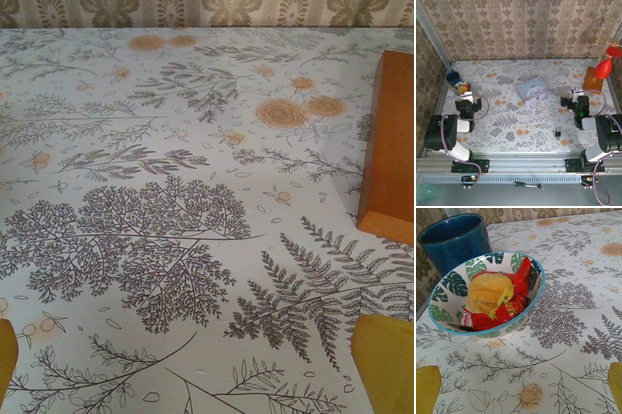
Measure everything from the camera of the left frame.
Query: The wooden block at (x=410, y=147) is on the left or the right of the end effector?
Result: right
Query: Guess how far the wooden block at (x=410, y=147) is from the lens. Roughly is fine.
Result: 22cm
